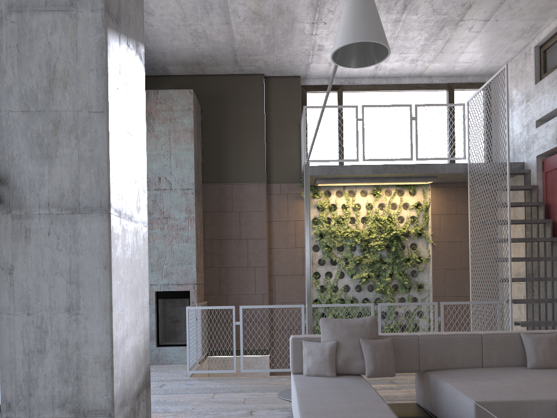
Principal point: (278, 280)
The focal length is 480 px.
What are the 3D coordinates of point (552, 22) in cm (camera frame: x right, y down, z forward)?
(407, -385, 709)

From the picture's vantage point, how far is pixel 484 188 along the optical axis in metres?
7.24

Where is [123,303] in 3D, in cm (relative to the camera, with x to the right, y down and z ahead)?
(-60, 9, 184)

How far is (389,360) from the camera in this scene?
14.4 ft

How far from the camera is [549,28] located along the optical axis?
283 inches

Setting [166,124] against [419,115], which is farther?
[419,115]

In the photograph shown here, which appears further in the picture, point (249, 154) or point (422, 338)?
point (249, 154)

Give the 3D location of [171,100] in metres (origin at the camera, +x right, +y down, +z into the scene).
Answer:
(-1.76, -2.96, 7.86)

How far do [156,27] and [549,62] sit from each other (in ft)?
19.7

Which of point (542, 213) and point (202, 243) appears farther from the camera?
point (202, 243)

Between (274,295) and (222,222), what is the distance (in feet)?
5.41

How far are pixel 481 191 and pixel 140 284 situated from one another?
7.04 metres

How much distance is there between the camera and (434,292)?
8.76m

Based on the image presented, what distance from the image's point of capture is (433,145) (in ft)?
29.4

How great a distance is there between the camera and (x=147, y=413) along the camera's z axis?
7.03 ft

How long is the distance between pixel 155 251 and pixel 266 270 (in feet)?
6.60

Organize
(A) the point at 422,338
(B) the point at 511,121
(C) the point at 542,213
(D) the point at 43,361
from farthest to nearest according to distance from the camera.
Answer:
(B) the point at 511,121 → (C) the point at 542,213 → (A) the point at 422,338 → (D) the point at 43,361

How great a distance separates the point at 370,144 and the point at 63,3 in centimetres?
783

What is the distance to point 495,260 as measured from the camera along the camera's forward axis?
276 inches

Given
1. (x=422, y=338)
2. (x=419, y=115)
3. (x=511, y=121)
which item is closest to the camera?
(x=422, y=338)

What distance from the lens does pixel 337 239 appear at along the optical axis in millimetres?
8906

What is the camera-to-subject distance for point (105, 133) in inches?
67.1

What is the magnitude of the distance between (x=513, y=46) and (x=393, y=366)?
641cm
